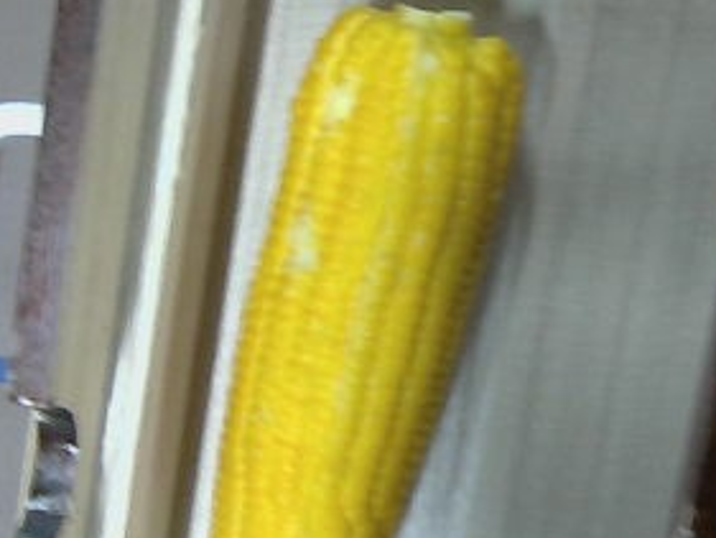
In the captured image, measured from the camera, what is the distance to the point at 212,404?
35.5cm

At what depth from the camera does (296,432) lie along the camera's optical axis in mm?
297

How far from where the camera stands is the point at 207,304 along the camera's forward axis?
1.156ft

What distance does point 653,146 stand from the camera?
33.0 centimetres

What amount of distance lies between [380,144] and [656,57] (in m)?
0.10

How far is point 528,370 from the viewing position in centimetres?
34.1

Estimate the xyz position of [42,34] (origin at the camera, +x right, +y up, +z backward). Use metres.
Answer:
(-0.119, 0.089, -0.461)

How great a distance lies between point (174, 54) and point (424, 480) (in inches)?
5.51

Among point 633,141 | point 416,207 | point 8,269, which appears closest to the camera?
point 416,207

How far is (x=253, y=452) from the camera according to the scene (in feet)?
0.99

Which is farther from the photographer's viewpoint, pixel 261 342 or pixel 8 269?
pixel 8 269

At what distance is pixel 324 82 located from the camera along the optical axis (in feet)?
0.95

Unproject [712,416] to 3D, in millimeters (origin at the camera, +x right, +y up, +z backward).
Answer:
(70, -30, -232)

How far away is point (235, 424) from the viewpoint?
30.6 centimetres

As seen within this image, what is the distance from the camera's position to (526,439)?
34.5 centimetres

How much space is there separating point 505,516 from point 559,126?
4.51 inches

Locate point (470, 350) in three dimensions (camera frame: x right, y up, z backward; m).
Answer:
(0.032, -0.023, -0.340)

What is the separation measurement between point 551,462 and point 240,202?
0.385 ft

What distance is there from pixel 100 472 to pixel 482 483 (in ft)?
0.35

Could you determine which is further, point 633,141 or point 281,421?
point 633,141

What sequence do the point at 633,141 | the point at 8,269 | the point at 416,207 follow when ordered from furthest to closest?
the point at 8,269 > the point at 633,141 > the point at 416,207

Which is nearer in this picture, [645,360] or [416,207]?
[416,207]

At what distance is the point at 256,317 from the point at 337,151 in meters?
0.05
